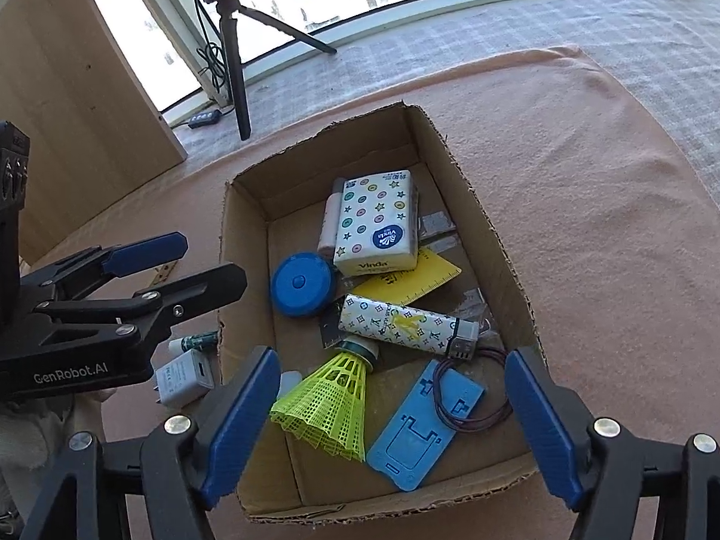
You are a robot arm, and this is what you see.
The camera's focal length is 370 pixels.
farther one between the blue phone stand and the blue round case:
blue round case
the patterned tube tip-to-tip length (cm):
8.2
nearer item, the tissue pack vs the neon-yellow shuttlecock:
neon-yellow shuttlecock
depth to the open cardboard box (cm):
19.8
